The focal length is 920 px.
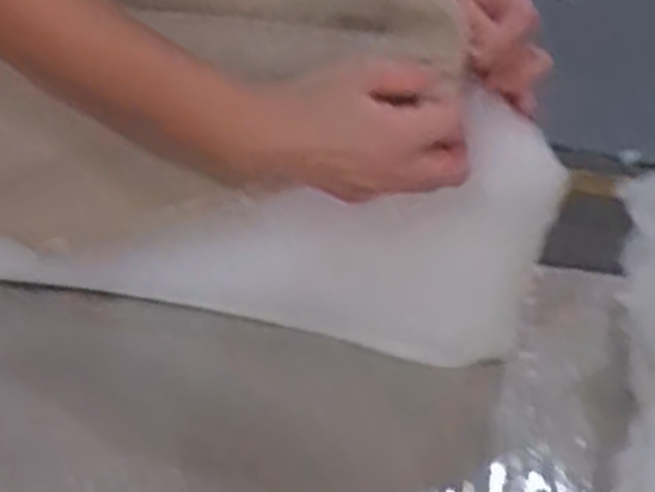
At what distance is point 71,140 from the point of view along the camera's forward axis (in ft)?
2.16

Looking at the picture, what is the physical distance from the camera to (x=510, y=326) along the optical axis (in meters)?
0.73

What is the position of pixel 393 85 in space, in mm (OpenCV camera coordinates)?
(41, -99, 568)

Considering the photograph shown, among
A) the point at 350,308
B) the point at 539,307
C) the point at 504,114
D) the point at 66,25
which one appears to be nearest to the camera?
the point at 66,25

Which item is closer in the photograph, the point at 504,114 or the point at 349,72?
the point at 349,72

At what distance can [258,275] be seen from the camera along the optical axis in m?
0.70

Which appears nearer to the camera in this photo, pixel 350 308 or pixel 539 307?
pixel 350 308

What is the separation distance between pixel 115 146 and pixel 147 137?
0.03 meters

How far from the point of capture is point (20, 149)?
2.233ft

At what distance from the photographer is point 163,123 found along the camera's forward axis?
24.43 inches

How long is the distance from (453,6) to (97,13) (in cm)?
22.4

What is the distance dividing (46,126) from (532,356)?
0.42 metres

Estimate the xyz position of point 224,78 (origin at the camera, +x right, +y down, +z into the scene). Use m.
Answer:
(-0.066, -0.107, 0.583)

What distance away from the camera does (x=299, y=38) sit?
61.0 centimetres

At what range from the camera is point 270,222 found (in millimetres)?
654

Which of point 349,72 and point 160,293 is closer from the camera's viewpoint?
point 349,72

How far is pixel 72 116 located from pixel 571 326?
426 millimetres

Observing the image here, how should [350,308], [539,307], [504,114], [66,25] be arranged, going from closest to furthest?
[66,25] < [504,114] < [350,308] < [539,307]

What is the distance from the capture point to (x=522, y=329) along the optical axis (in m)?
0.75

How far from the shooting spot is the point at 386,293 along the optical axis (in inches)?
27.46

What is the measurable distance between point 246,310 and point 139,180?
14.0 cm

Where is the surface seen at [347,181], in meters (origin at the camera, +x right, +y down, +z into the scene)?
(0.013, -0.042, 0.599)

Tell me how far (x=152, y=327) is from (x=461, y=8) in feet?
1.18
